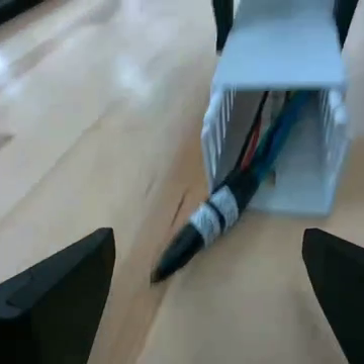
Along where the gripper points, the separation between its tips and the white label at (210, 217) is 3.7 centimeters.
